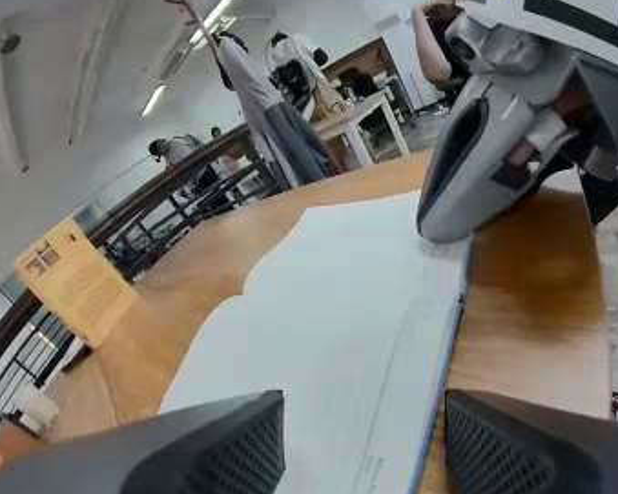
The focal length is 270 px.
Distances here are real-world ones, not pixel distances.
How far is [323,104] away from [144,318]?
2.10 meters

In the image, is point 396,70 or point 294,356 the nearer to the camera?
point 294,356

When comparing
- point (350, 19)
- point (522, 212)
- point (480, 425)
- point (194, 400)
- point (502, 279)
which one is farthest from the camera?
point (350, 19)

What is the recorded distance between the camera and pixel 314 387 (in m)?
0.15

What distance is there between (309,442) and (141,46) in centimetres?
559.1

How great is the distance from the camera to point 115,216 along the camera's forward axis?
101.4cm

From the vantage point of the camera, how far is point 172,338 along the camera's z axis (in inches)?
12.55

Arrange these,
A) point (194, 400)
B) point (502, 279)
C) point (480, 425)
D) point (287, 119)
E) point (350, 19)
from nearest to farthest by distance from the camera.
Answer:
point (480, 425) → point (502, 279) → point (194, 400) → point (287, 119) → point (350, 19)

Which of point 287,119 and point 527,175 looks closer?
point 527,175

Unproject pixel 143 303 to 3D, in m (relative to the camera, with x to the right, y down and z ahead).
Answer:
(-0.350, 0.113, 0.543)

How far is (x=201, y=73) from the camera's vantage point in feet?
14.87

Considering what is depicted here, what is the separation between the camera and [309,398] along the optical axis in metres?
0.14

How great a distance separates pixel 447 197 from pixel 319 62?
7.874 feet

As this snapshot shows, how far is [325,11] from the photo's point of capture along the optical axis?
380.0cm

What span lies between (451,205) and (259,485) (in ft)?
0.50

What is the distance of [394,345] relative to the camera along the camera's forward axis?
0.454 feet

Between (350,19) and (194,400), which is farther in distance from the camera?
(350,19)

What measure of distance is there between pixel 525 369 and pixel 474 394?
0.04 metres

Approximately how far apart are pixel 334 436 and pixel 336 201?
29.9 centimetres

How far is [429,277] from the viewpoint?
162 millimetres

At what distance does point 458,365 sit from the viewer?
0.363ft

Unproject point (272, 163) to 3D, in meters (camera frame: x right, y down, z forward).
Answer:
(-0.179, -0.398, 1.300)

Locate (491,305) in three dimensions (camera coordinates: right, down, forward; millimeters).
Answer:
(98, 32, 126)
